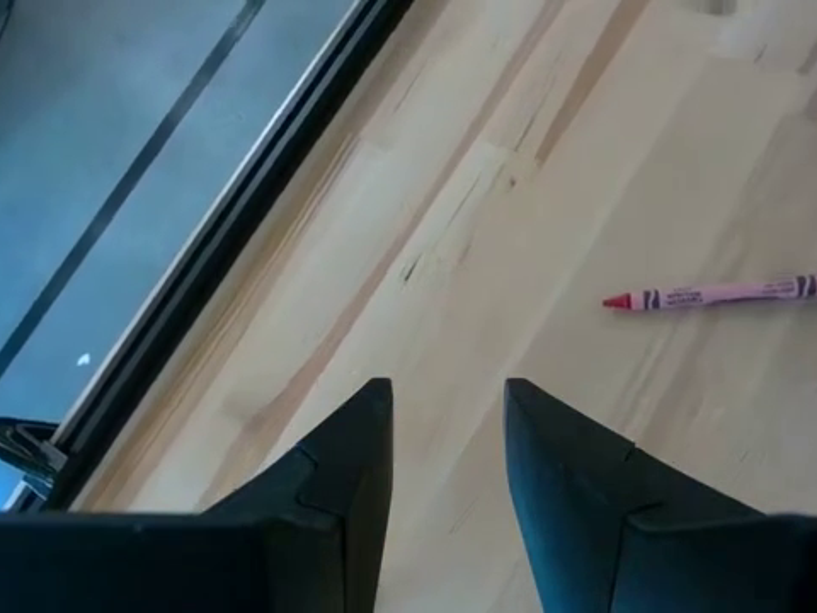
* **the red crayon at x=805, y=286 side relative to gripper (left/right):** right
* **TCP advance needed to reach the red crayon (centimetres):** 12.5
